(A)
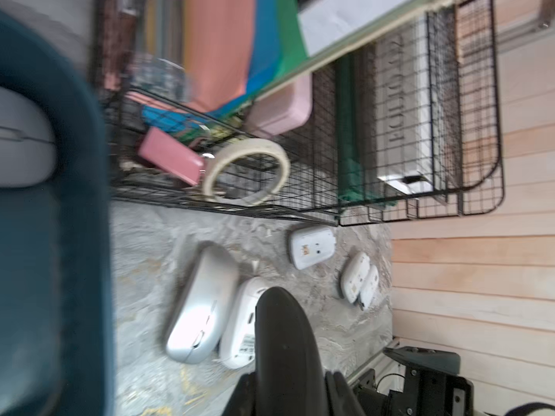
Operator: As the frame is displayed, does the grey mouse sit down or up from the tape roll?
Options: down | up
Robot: down
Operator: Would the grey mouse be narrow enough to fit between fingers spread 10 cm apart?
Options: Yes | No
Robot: Yes
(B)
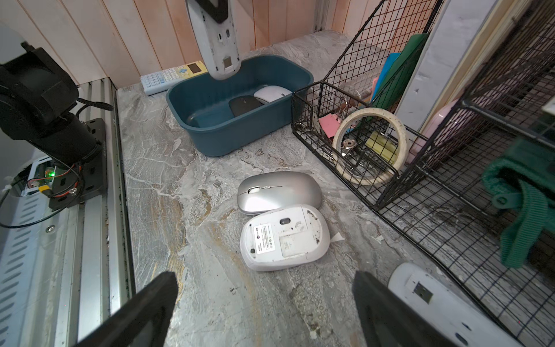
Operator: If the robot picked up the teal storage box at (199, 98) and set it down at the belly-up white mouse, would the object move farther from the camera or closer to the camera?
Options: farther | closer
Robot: closer
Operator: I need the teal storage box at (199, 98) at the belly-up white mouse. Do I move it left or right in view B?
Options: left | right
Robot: right
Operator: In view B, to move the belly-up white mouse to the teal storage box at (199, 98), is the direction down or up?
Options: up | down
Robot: up
